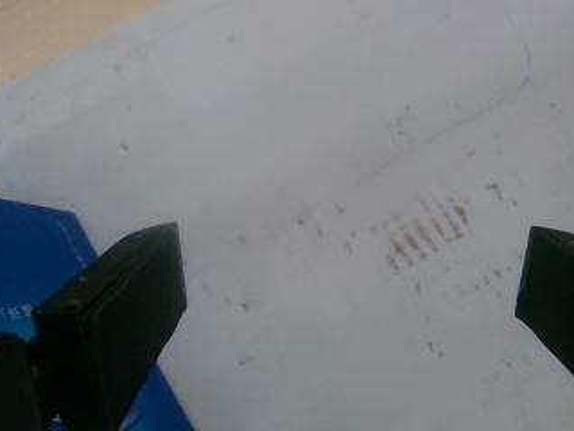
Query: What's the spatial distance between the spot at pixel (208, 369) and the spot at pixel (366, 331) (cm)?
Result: 12.3
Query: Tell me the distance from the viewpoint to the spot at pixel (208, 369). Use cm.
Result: 29.8
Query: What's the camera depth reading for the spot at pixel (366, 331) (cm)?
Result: 29.4
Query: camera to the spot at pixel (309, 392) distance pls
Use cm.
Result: 29.3
